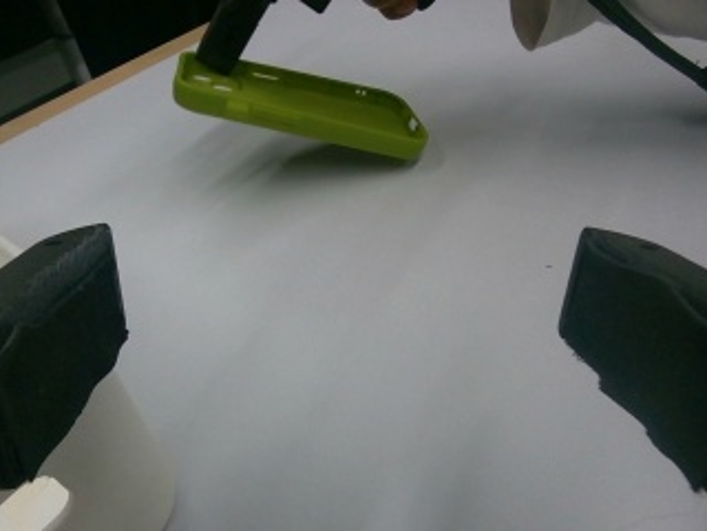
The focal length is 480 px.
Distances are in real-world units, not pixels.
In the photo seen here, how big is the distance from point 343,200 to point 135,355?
14.7 cm

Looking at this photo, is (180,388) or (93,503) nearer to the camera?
(93,503)

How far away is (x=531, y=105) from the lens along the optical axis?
0.363 m

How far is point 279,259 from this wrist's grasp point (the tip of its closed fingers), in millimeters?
148

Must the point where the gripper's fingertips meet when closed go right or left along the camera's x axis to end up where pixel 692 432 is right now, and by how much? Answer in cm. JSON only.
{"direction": "right", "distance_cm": 4.8}

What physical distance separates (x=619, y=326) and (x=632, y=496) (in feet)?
0.362

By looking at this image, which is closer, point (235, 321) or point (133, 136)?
point (235, 321)

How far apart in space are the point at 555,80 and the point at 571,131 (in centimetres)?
8.1

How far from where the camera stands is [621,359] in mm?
83

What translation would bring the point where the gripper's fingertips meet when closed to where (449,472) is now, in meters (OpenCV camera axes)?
(0.033, 0.069, 0.056)

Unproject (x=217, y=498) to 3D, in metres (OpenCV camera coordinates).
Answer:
(-0.048, 0.082, 0.164)

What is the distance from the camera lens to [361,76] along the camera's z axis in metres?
0.428

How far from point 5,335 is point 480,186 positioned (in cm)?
26.9

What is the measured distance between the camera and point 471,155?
0.317 meters

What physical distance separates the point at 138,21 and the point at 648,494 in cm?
265.5

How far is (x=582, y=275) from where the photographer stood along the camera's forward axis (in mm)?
89

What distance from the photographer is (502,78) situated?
0.401 metres

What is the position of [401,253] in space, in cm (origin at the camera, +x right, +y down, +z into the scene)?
(2.4, -0.6, 25.3)

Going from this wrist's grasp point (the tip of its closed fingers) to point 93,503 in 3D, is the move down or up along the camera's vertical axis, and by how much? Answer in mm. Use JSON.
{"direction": "down", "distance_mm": 61}

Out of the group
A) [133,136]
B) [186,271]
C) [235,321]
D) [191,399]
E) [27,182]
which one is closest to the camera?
[191,399]

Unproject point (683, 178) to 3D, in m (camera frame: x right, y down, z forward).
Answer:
(0.183, -0.049, 0.285)

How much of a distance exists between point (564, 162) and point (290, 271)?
18.2 cm

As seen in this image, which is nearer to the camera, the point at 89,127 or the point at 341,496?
the point at 341,496

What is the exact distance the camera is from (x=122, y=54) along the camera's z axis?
7.228ft

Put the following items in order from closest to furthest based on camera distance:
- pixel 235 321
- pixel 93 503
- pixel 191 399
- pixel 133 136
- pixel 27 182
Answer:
pixel 93 503, pixel 191 399, pixel 235 321, pixel 27 182, pixel 133 136

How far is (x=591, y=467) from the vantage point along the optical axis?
16.8cm

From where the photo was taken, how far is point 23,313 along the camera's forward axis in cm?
6.1
